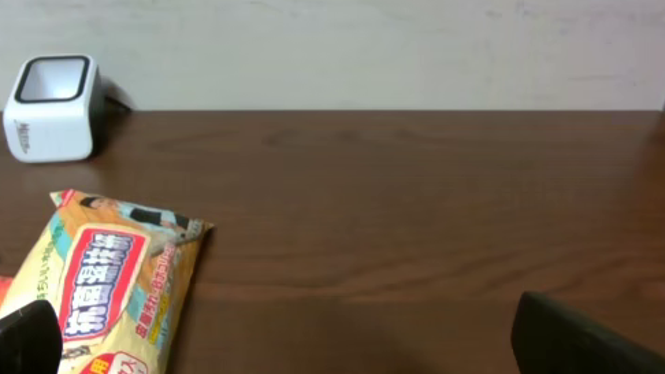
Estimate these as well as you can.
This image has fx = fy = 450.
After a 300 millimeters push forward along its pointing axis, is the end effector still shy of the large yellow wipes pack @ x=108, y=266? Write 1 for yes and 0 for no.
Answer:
0
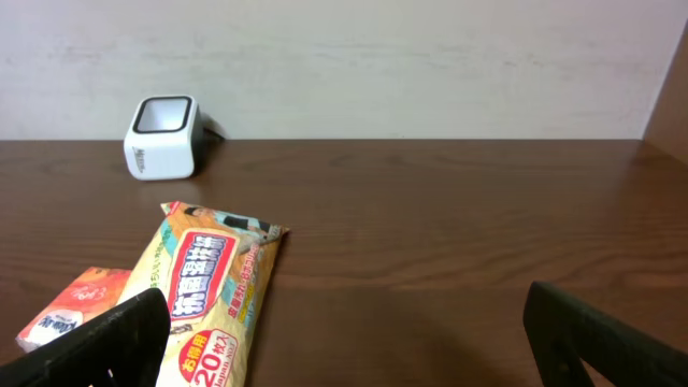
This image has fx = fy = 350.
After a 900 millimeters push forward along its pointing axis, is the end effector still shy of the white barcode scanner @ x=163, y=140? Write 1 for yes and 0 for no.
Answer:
0
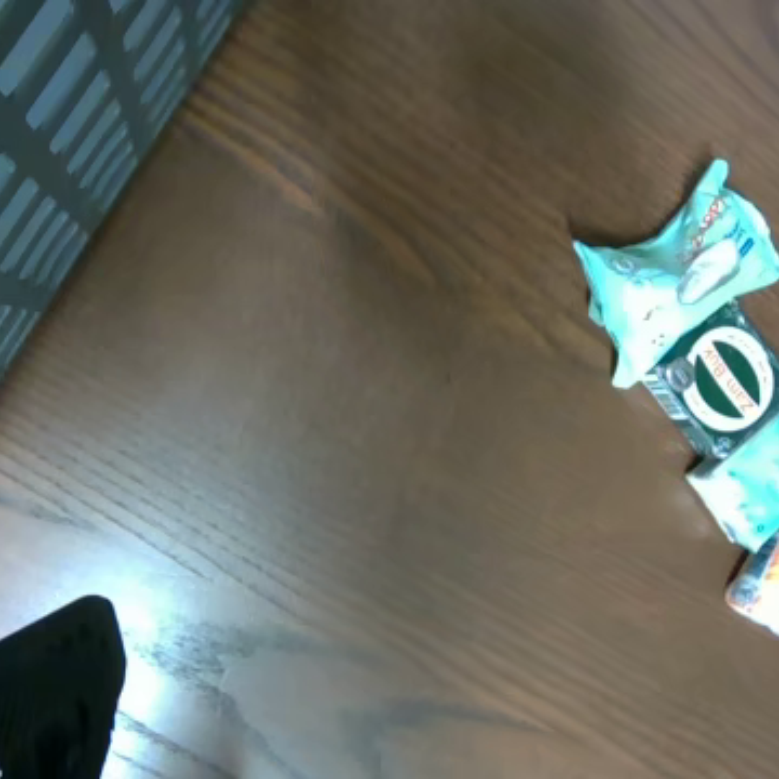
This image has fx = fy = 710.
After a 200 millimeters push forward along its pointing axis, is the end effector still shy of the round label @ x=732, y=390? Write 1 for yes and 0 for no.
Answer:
1
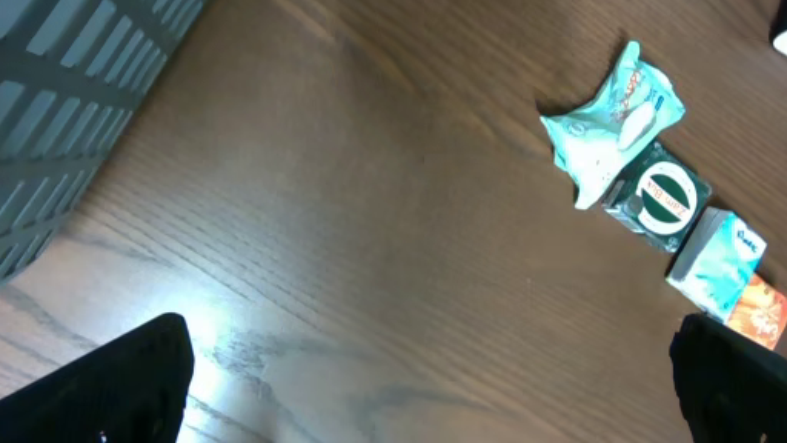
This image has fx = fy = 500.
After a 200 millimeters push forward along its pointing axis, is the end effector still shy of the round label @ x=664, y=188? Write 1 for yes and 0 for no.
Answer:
1
